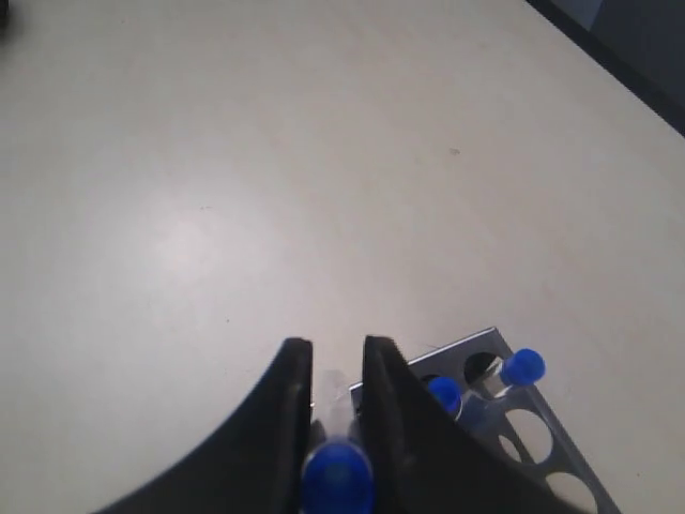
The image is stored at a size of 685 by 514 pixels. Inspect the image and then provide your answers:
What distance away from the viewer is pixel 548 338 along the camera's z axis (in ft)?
1.06

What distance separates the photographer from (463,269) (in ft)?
1.17

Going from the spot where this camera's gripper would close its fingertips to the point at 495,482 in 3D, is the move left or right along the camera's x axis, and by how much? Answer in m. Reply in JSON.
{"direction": "right", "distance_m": 0.020}

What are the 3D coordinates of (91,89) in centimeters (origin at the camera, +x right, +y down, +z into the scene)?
(-21.8, -12.6, 46.4)

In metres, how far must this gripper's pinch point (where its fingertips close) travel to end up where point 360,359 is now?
0.20

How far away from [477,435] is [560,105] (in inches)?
13.91

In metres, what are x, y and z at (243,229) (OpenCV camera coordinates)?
(-0.069, -0.003, 0.372)

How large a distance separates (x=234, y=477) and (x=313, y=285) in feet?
0.91

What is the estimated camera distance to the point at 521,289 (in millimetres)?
347

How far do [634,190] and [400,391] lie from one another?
383 mm

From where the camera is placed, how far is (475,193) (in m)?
0.40

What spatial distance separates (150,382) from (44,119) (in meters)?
0.26

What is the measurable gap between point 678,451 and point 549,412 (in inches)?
5.31

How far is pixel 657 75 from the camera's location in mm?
776

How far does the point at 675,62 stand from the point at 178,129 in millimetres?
688

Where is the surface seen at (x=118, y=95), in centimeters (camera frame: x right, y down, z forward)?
(-19.3, -11.9, 46.0)

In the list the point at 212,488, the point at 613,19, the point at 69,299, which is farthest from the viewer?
the point at 613,19

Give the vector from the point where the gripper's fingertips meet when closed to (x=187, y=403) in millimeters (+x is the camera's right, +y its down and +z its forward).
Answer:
(-85, 62, 175)

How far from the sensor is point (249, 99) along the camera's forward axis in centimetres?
46.3

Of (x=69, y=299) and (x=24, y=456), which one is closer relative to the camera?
(x=24, y=456)

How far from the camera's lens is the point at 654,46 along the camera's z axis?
2.537ft

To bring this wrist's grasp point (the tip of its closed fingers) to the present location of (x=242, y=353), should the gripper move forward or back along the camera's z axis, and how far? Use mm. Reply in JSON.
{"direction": "forward", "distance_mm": 194}

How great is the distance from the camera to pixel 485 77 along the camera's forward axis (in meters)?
0.49

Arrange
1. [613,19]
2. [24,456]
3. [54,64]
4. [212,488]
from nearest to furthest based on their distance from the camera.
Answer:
1. [212,488]
2. [24,456]
3. [54,64]
4. [613,19]

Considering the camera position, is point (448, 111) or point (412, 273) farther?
point (448, 111)

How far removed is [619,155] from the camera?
1.404 feet

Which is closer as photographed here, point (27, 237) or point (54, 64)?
point (27, 237)
